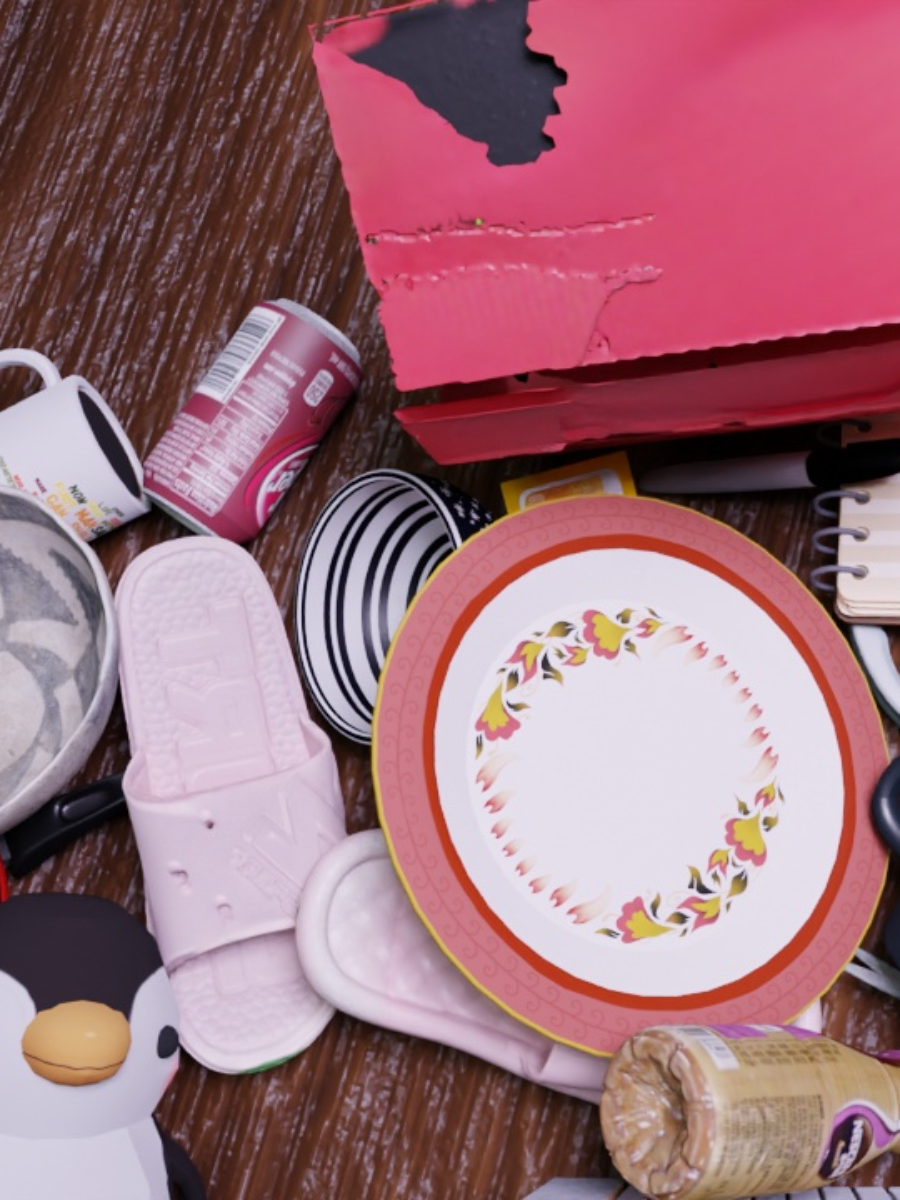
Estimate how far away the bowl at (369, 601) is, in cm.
68.4
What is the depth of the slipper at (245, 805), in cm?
66.9
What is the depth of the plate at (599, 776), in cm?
61.9
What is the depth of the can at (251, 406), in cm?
73.7
